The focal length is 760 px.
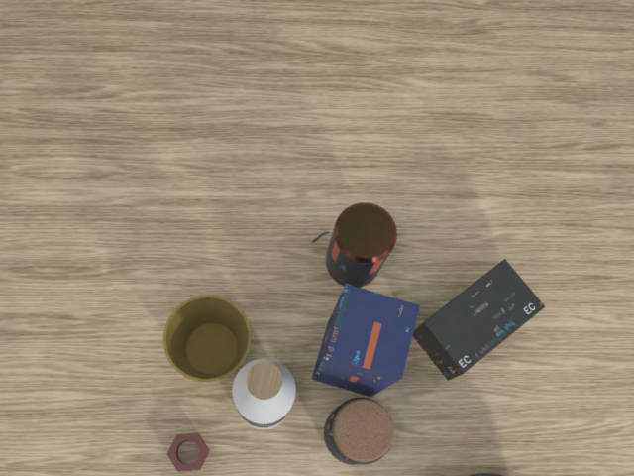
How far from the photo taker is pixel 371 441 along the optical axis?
29.62 inches

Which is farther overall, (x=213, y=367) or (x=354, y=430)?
(x=213, y=367)

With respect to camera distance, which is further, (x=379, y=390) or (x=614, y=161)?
(x=614, y=161)

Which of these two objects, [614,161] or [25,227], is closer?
[25,227]

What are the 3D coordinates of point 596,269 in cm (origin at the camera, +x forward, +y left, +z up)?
(92.3, -34.0, -3.8)

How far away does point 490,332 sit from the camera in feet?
2.68

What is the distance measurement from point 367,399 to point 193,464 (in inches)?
7.94

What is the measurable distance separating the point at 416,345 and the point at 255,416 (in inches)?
9.97

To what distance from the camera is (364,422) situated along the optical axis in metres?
0.76

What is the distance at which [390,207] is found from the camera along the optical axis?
3.042ft

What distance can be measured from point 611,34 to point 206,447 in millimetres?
745

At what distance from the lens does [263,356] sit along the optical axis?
86.5 cm

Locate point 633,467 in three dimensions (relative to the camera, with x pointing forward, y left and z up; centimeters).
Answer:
(85.8, -35.8, -25.9)

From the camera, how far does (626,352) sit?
2.939 feet

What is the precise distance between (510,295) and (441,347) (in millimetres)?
97

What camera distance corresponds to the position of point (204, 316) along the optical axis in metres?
0.85

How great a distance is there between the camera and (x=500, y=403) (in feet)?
2.85
